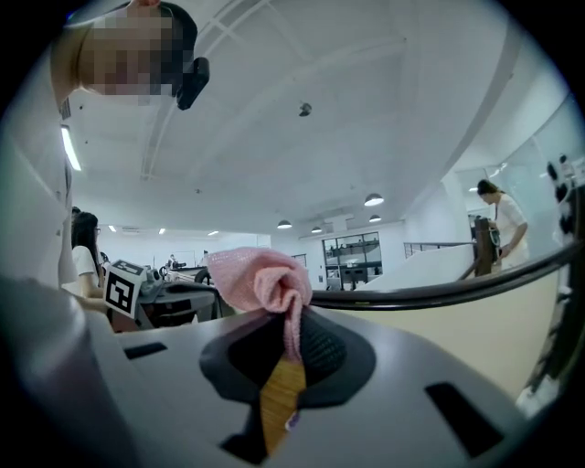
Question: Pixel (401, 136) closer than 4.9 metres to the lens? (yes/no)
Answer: yes

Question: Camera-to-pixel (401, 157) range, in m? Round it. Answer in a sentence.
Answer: In this image, the depth of pixel (401, 157) is roughly 2.8 metres.

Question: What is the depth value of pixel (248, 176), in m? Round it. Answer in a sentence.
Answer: Pixel (248, 176) sits 3.5 metres from the camera.

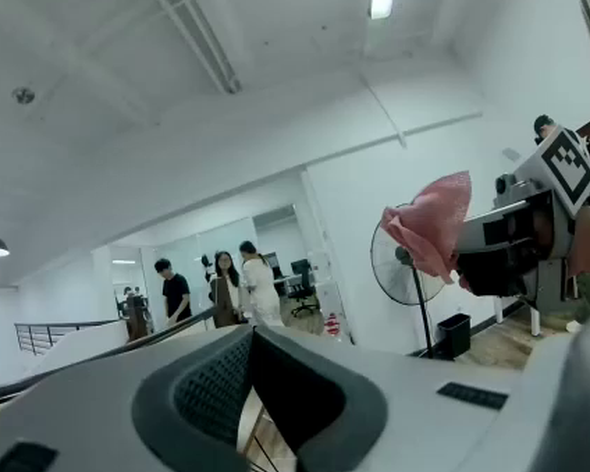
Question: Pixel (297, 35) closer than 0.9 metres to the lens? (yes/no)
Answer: no

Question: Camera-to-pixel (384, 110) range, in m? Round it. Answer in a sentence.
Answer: In this image, the depth of pixel (384, 110) is roughly 2.0 metres.

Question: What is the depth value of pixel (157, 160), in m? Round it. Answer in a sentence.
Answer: Pixel (157, 160) sits 2.2 metres from the camera.

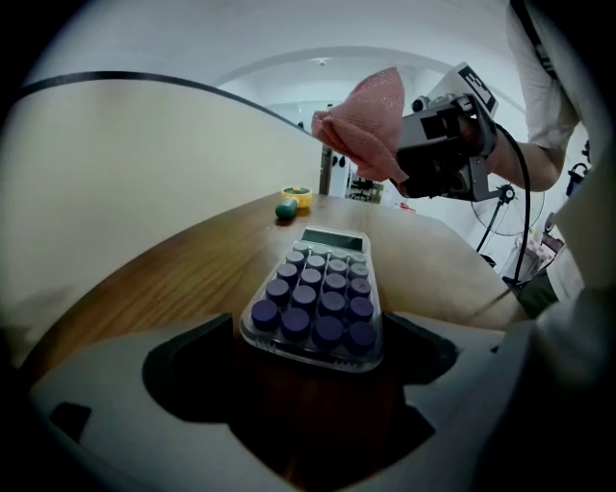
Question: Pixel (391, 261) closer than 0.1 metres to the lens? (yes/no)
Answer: no

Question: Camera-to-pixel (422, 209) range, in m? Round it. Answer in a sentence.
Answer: In this image, the depth of pixel (422, 209) is roughly 1.6 metres.

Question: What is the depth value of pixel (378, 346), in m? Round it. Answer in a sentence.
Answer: Pixel (378, 346) sits 0.1 metres from the camera.

